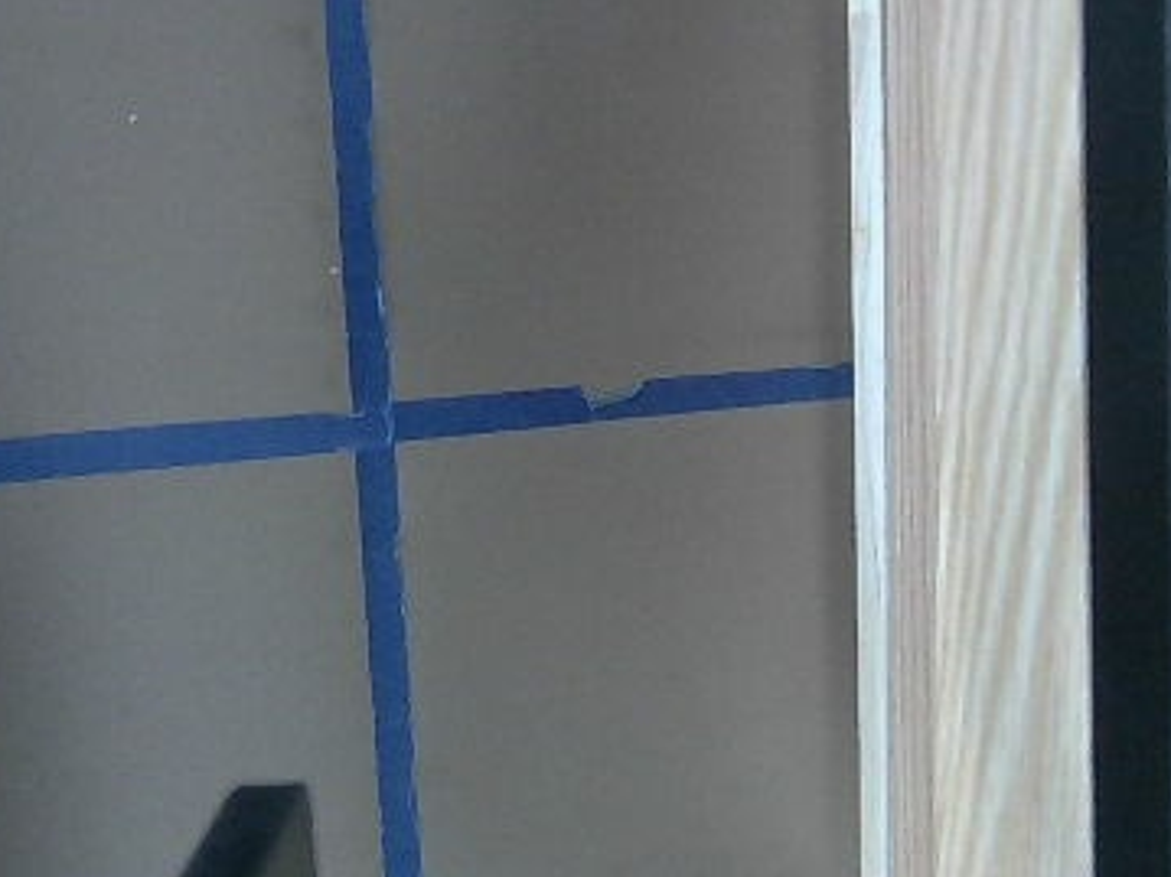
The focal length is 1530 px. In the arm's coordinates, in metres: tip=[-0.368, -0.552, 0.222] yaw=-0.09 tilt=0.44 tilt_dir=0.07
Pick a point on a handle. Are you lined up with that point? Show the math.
Handle: at (1156, 497)
Spot straight below the gripper: (324, 501)
Gap right in the picture ≈ 0.024 m
Gap up in the picture ≈ 0.037 m
Picture right, in the arm's axes = (cos(yaw), sin(yaw)) = (cos(-0.09), sin(-0.09)) = (0.996, -0.090)
Picture up, in the arm's axes = (-sin(yaw), cos(yaw)) = (0.090, 0.996)
Move = gap right × picture right + gap up × picture up = 0.024 × (0.996, -0.090) + 0.037 × (0.090, 0.996) = (0.027, 0.035) m
Target = tip + move = (-0.368, -0.552) + (0.027, 0.035) = (-0.341, -0.517) m
Length of the move = √(0.027² + 0.035²) = 0.044 m
Lined up (within 0.02 m)? 0.044 ≥ 0.02, so no
